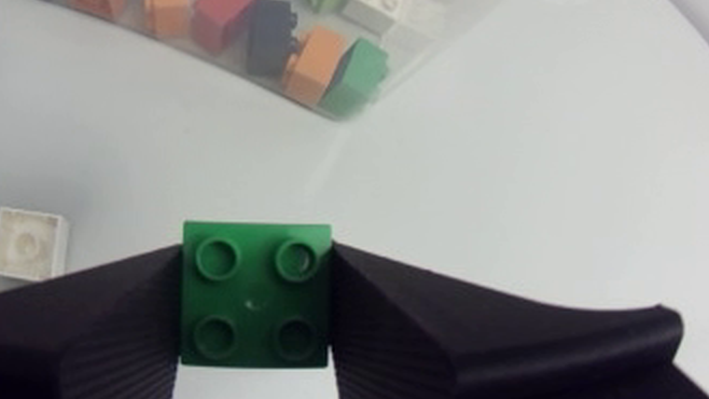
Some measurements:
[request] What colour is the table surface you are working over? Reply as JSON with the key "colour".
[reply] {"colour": "white"}
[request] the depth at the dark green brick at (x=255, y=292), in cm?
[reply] 9.6
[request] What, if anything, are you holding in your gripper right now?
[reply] A green toy brick
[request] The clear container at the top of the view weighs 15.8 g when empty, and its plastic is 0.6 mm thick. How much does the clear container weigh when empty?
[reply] The clear container weighs 15.8 g when empty.
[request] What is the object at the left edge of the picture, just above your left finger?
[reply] A white toy brick
